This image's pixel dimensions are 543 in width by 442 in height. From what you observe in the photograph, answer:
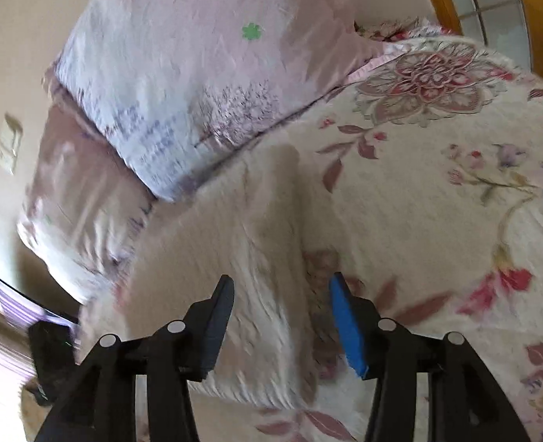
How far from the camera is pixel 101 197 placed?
366 mm

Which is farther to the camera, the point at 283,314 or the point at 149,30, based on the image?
the point at 149,30

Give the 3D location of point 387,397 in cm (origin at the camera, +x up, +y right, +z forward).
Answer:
(-4.7, 3.0, 4.5)

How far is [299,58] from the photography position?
0.783 ft

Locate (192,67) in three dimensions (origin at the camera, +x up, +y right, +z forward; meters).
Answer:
(0.185, -0.098, 0.238)

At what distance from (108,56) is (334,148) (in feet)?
1.083

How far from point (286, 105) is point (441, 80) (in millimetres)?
197

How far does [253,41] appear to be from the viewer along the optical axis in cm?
22.0

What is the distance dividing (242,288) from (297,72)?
247 millimetres

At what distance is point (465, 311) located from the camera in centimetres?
9.6

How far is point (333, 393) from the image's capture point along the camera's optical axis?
119 mm

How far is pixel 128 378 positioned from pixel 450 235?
0.181 meters

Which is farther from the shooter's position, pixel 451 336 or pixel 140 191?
pixel 140 191

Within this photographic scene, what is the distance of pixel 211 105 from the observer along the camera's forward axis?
281 millimetres

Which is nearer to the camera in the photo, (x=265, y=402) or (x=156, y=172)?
(x=265, y=402)

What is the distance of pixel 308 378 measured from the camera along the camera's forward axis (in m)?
0.128

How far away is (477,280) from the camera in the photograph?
0.099 meters

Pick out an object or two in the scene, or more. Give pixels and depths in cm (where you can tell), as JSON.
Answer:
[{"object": "pillow", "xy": [188, 81], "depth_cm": 25.0}, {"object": "cream garment", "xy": [243, 258]}, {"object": "bedspread", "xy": [459, 199], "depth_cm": 12.8}]
